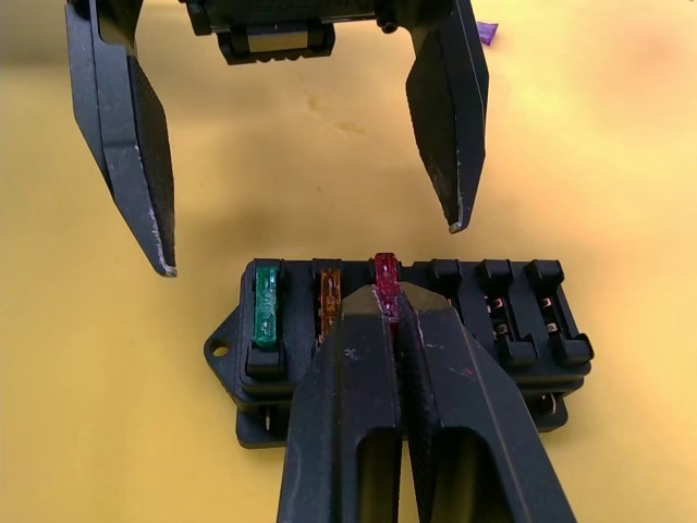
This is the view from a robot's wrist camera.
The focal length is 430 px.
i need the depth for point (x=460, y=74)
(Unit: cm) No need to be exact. Roughly 11 centimeters from the viewpoint.
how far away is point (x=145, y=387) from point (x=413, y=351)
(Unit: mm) roughly 87 millimeters
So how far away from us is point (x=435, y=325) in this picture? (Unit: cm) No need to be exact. It's about 7 centimeters away.
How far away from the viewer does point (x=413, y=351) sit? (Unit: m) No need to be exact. It's about 0.07 meters away.
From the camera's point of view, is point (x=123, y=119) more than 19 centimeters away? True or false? False.
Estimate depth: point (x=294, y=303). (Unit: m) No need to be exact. Around 0.12 meters.
